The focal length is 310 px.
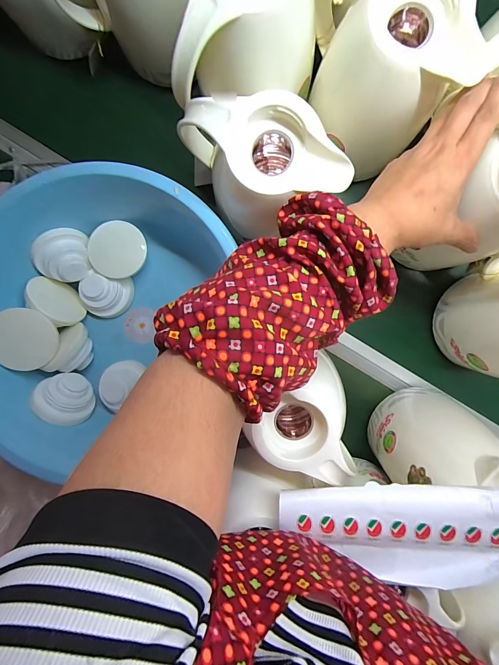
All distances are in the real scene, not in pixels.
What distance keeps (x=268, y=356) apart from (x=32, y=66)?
24.45 inches

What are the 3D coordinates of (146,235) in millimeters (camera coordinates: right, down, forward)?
(-152, -143, 451)

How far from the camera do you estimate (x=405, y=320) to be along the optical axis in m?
0.50

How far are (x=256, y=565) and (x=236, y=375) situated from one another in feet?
0.52

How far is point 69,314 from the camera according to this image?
1.543 feet

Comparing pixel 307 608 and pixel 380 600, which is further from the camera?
pixel 380 600

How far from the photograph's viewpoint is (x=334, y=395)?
349mm

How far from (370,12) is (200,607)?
0.46m

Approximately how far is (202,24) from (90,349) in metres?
0.40

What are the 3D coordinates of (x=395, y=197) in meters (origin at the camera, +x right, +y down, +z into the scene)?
(0.132, -0.122, 0.277)

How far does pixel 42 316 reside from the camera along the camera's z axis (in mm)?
378

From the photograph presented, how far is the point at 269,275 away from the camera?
227 millimetres

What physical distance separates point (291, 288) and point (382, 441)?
0.34 m

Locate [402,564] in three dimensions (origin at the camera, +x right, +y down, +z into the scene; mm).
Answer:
(160, 243, 321)

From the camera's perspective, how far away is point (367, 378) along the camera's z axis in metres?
0.50

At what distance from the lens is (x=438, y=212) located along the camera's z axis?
0.913 ft

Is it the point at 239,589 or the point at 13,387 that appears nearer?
the point at 239,589

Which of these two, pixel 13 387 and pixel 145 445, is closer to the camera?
pixel 145 445

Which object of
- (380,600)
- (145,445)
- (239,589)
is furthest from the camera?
(380,600)

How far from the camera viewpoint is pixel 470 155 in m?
0.27

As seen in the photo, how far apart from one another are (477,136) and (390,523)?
1.183 feet

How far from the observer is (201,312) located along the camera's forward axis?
202mm

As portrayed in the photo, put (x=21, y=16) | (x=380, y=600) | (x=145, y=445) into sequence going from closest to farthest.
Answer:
(x=145, y=445) → (x=380, y=600) → (x=21, y=16)
